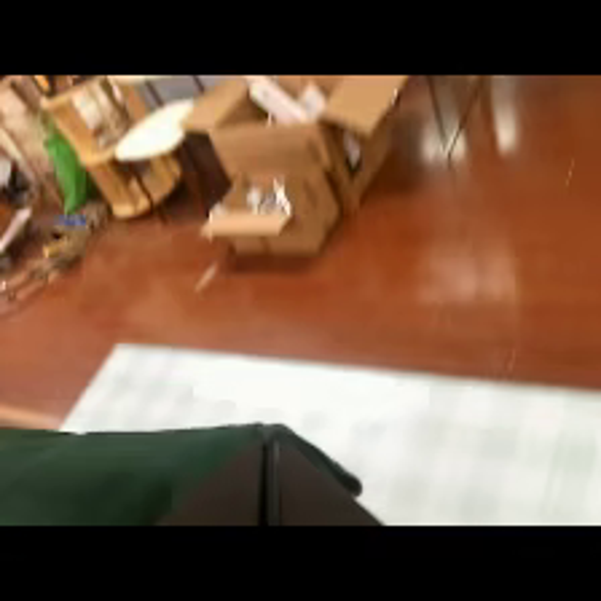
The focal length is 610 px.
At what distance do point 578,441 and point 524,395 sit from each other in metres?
0.08

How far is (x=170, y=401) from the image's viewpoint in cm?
93.5

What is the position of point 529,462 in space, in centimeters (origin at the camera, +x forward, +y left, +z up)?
(63.9, -27.9, -13.3)

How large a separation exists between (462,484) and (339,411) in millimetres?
185

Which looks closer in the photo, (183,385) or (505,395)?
(505,395)

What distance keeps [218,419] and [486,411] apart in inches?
14.09

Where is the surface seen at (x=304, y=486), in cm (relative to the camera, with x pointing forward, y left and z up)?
(15.2, -1.1, -3.8)

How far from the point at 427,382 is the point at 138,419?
43.6cm

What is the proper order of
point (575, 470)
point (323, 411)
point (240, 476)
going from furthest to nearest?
point (323, 411) → point (575, 470) → point (240, 476)

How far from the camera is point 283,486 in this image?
0.16 metres

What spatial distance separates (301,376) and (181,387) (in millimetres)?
202

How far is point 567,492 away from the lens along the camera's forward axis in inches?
23.80

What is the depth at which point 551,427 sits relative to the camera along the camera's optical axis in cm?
65.5

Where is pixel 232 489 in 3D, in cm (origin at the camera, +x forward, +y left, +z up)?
(15.0, 0.7, -3.8)

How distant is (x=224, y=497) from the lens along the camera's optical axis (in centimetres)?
14.4

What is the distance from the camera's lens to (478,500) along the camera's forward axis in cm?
63.6

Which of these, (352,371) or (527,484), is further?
(352,371)

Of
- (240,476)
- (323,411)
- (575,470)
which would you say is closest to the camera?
(240,476)

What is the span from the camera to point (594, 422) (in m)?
0.64

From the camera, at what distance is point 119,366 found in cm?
104.9

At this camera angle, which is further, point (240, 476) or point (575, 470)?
point (575, 470)

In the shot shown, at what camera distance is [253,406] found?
2.804 ft
